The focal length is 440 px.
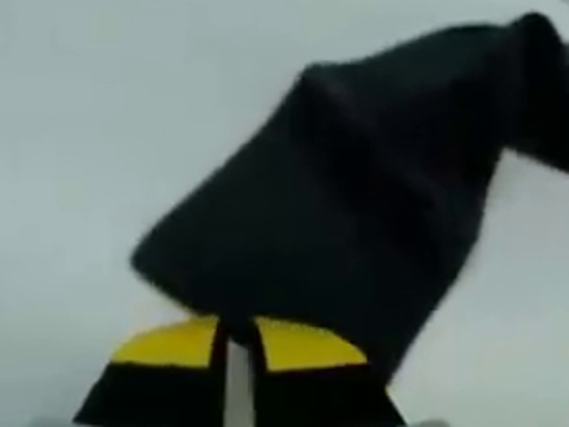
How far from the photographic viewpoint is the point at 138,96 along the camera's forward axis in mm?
170

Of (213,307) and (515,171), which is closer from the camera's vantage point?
(213,307)

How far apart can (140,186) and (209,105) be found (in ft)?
0.16

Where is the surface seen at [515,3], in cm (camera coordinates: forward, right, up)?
(31.5, 20.7, 17.0)

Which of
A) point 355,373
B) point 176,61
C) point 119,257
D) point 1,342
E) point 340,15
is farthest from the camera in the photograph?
point 340,15

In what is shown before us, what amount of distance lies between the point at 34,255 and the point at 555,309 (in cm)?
19.3

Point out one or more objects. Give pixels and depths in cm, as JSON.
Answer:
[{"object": "dark sleeve", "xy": [363, 196], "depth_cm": 15.8}]

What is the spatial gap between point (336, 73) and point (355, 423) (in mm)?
143

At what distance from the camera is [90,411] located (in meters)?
0.07

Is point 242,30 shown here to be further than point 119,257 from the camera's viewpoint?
Yes

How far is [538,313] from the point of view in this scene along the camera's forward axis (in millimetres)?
152

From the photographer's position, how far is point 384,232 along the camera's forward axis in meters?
0.15

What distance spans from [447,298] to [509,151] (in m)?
0.09

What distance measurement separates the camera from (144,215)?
143mm

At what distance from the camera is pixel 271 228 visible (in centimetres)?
14.6

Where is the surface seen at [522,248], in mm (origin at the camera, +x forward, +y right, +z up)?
(168, 100, -18)

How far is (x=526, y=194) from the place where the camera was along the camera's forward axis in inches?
7.27

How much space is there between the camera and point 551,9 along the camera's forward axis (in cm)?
33.4
